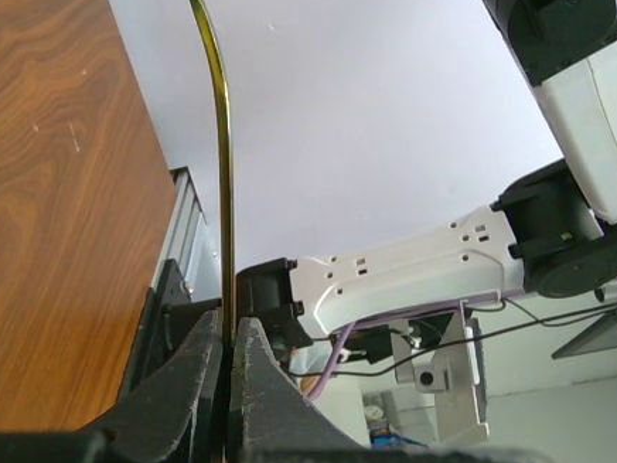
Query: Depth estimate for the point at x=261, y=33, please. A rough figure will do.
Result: 675 mm, roughly.
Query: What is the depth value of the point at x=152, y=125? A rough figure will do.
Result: Looks like 671 mm.
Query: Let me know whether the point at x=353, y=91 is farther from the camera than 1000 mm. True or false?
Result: false
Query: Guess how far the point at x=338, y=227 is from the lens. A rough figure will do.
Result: That's 846 mm.
